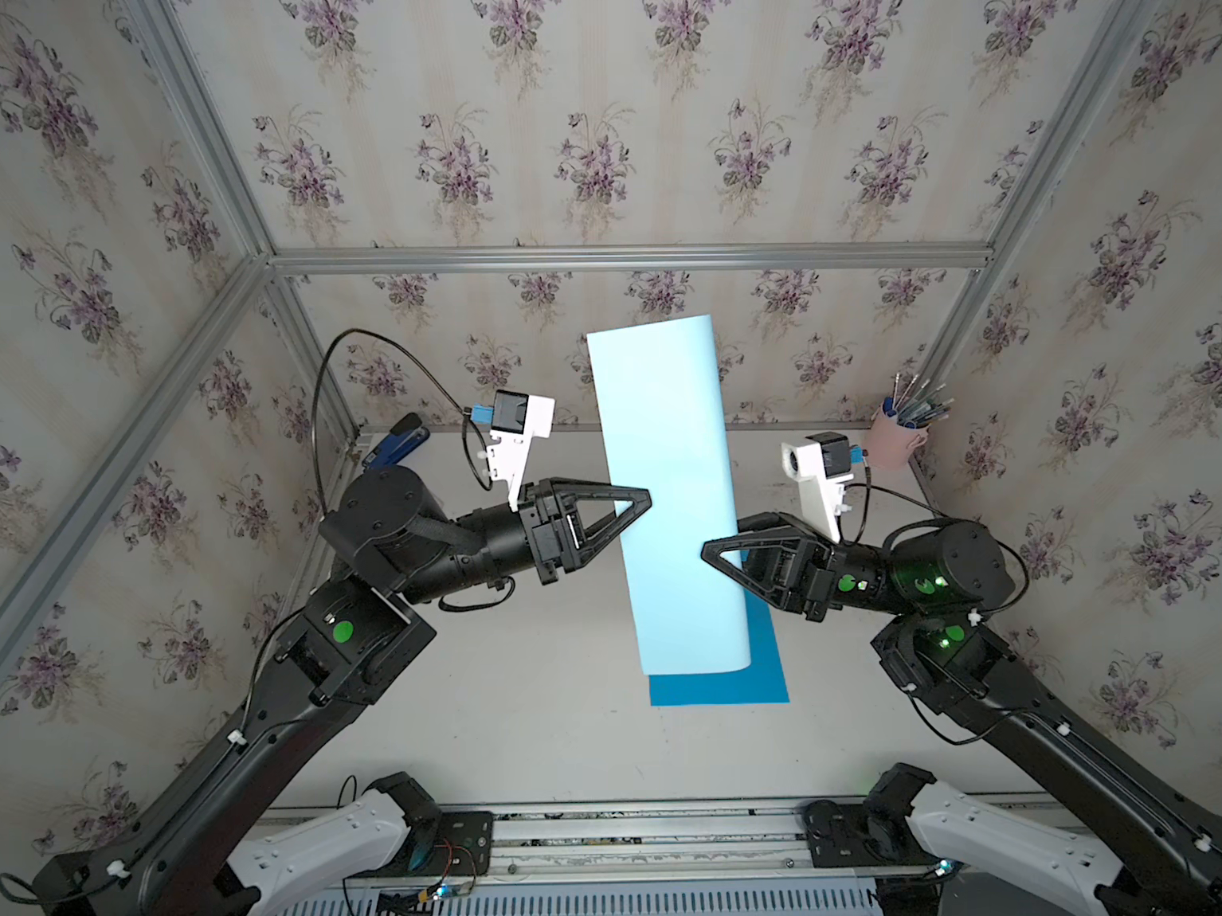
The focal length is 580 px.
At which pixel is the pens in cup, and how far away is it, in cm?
(914, 405), 113.1 cm
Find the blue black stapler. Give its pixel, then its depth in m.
(403, 439), 1.163 m
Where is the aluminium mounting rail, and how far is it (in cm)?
(762, 843), 76.2 cm
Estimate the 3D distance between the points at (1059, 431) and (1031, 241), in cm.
31.0
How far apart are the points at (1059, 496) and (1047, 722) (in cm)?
56.8
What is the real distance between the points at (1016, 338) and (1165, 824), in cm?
78.1
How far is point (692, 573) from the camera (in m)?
0.506
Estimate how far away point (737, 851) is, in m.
0.744
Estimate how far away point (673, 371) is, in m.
0.448
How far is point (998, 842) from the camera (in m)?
0.566
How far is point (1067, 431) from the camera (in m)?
0.862
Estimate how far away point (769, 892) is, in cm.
71.8
